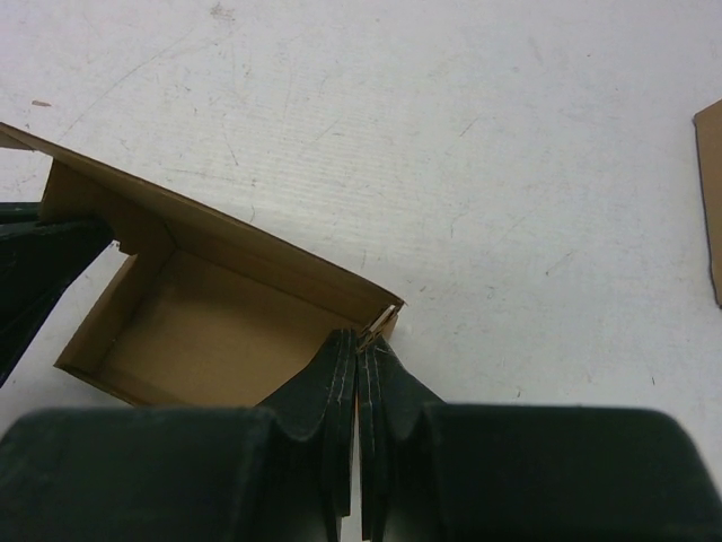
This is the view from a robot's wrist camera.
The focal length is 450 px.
far object the spot at pixel (x=325, y=155) vs the spot at pixel (x=114, y=203)	the spot at pixel (x=325, y=155)
the spot at pixel (x=373, y=112) z distance from camera	28 cm
the spot at pixel (x=536, y=116) observed depth	28 cm
distance camera to the spot at pixel (x=534, y=225)	25 cm
deeper of the spot at pixel (x=676, y=508) and the spot at pixel (x=622, y=202)	the spot at pixel (x=622, y=202)
